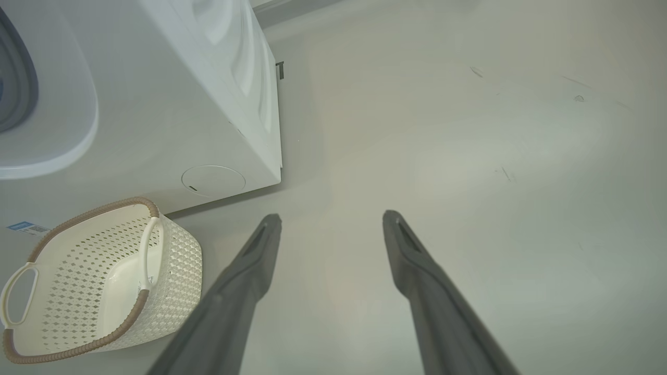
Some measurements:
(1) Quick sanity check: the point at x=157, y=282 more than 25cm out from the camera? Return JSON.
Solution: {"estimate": true}
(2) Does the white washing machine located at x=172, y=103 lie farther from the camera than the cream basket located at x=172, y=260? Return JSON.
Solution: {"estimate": false}
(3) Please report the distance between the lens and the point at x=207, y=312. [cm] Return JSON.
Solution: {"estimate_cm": 6.2}
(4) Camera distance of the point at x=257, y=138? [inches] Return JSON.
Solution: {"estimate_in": 17.2}
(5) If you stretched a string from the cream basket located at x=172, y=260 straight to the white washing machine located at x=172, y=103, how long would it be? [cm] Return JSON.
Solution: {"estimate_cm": 23.8}
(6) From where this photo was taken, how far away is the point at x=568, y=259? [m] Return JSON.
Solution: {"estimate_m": 0.364}
